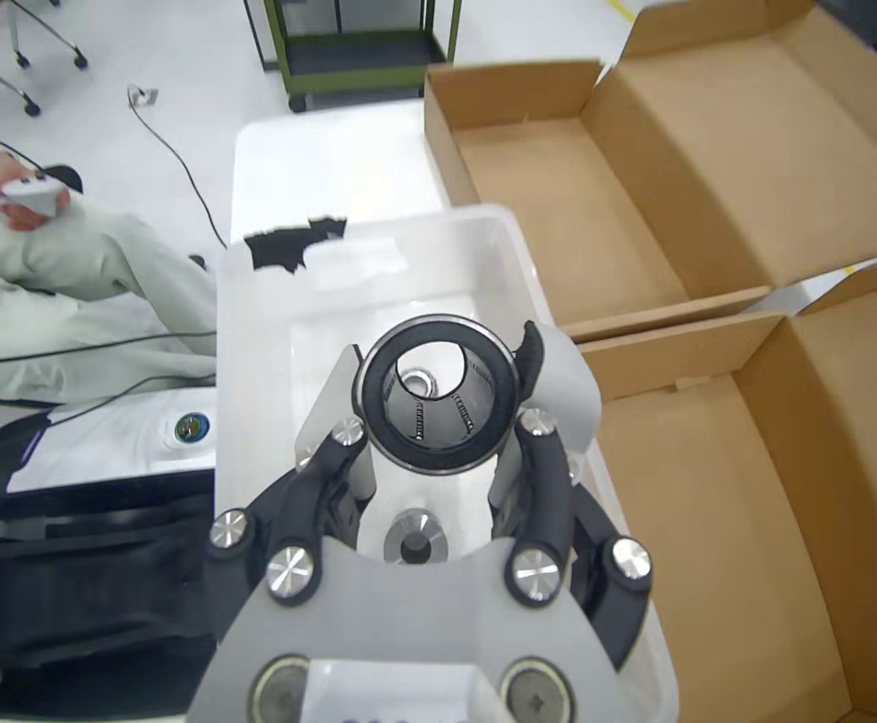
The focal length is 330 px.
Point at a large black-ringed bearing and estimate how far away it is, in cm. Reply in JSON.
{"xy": [497, 372], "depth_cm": 10.4}
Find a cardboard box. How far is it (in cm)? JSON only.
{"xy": [714, 174], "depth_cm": 27.8}
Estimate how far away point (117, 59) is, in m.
1.43
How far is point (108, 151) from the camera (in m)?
1.18
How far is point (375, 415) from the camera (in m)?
0.10
